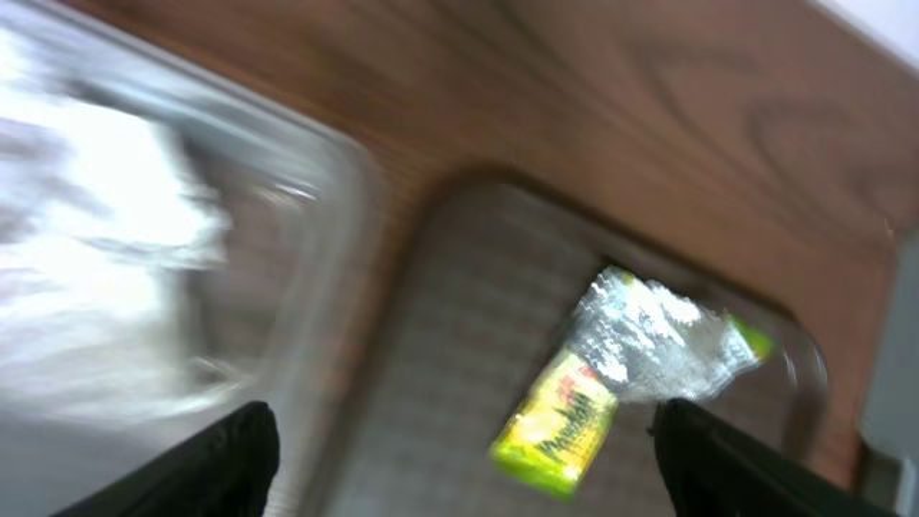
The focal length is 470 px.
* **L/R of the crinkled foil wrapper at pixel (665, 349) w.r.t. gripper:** Right
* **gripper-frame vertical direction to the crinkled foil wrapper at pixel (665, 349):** Down
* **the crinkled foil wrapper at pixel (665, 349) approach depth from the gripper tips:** 164 mm
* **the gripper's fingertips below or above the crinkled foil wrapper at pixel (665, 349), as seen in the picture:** Below
